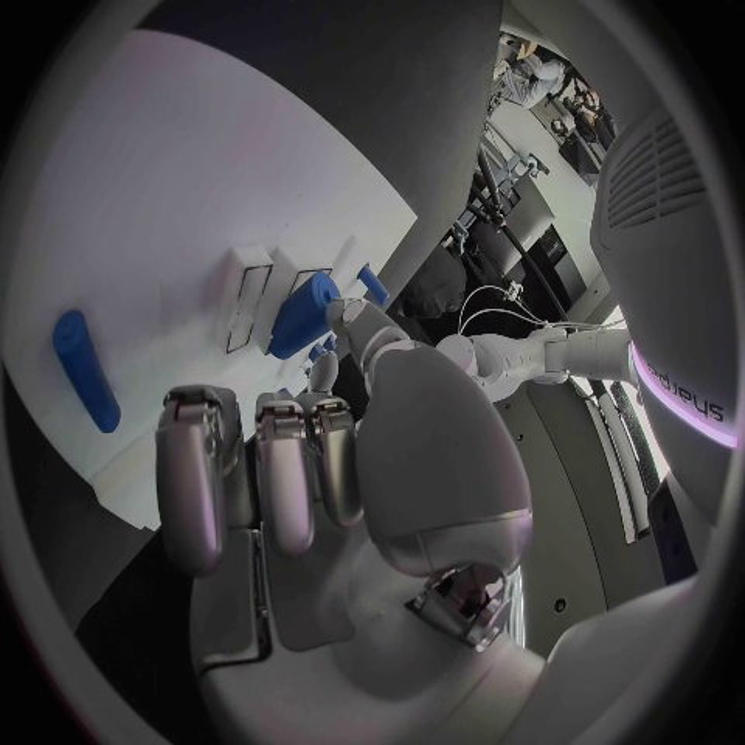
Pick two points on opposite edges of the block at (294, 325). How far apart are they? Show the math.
Actual span: about 6.6 cm
Opposite edges: (267, 350), (337, 287)
Span in the image = sqrt((337 - 267)^2 + (350 - 287)^2) = 94 px
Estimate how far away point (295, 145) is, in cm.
7.1
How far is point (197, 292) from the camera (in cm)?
8.1
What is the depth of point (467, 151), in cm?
23.5
